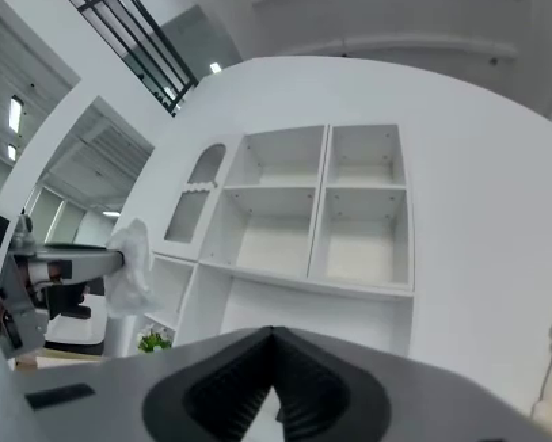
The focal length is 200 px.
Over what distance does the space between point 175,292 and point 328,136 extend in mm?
990

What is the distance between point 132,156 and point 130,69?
1175mm

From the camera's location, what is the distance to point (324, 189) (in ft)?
2.162

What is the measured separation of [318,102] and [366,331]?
4.405ft

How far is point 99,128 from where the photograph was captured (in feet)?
5.776

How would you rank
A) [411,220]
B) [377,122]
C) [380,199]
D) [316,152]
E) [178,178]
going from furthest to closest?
[178,178], [316,152], [377,122], [380,199], [411,220]

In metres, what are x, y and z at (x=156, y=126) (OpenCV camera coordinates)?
(-1.278, -1.019, 1.908)

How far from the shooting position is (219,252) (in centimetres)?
81.7

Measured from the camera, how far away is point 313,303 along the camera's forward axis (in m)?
0.742

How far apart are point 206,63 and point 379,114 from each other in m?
4.660

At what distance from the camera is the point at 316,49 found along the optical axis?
12.742 feet

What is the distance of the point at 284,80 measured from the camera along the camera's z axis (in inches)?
61.35

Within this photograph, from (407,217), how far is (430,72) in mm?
1428

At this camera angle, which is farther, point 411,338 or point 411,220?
point 411,220

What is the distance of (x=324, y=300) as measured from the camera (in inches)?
28.85

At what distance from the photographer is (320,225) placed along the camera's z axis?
619mm

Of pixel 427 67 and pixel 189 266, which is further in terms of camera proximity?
pixel 427 67

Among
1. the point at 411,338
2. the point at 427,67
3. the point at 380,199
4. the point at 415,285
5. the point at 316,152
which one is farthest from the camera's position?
the point at 427,67

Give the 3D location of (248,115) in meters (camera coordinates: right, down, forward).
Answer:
(-0.206, -0.803, 1.456)

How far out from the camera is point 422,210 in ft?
2.402

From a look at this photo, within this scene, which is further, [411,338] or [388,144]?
[388,144]

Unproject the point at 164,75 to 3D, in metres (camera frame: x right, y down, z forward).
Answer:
(-1.405, -1.859, 2.095)

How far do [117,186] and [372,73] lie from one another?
14.183 feet
